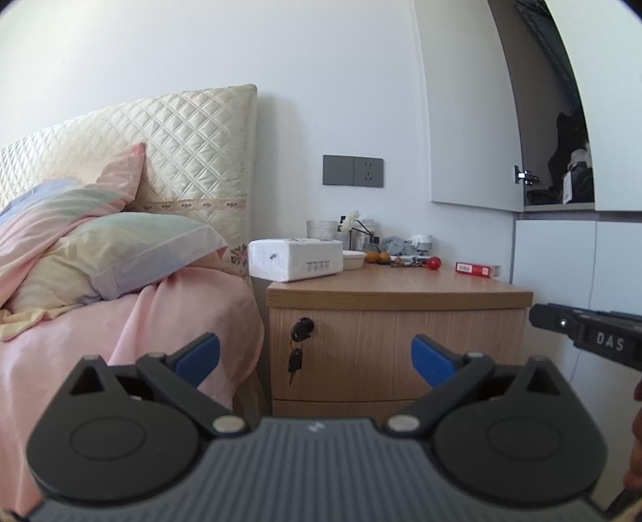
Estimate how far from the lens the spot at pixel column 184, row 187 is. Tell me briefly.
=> Roughly 64.1 cm.
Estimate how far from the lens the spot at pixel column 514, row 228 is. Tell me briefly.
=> Roughly 81.3 cm.
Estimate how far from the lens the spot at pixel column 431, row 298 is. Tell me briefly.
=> Roughly 36.8 cm.
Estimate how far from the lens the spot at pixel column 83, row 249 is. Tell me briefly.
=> Roughly 29.5 cm.
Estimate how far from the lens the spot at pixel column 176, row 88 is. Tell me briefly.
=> Roughly 72.8 cm.
